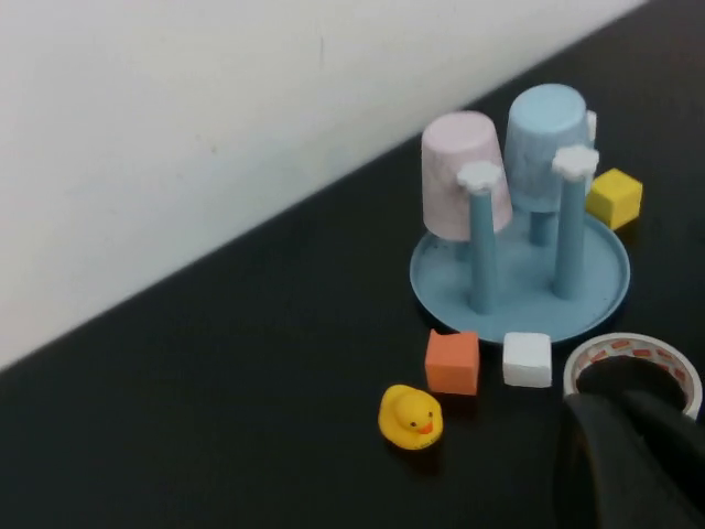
What depth would a depth sensor at the camera report for the cup at (545, 149)?
a. 358 millimetres b. 802 millimetres c. 239 millimetres d. 536 millimetres
d
What depth would a depth sensor at the camera report for the stand at (523, 289)?
a. 381 millimetres b. 602 millimetres
b
What depth would a depth sensor at the camera report for pixel (52, 412)?
a. 336 millimetres b. 572 millimetres c. 197 millimetres d. 975 millimetres
b
What depth would a depth sensor at the camera report for pixel (481, 335)?
a. 324 millimetres b. 568 millimetres
b
